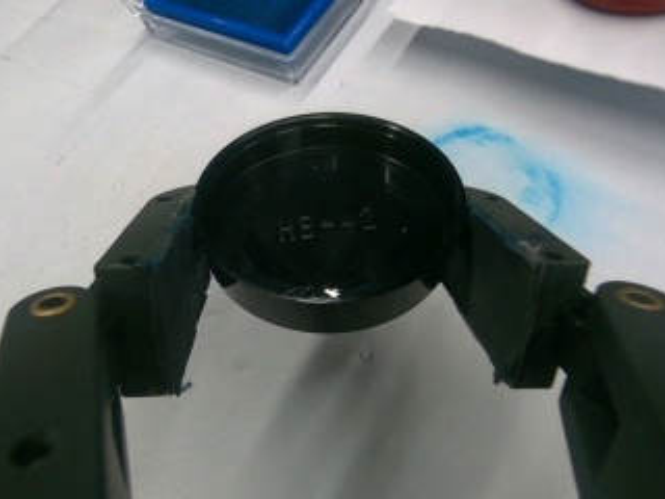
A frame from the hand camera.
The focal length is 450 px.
The cap at (333, 219) is at a depth of 0.090 m.
The straight-line distance between the spot at pixel (150, 456) and the spot at pixel (373, 233) is 0.094 m.
The spot at pixel (597, 458) lies at roughly 0.063 m from the camera.
Relative to the camera, the spot at pixel (634, 163) is deeper than the spot at pixel (150, 456) by 0.023 m.
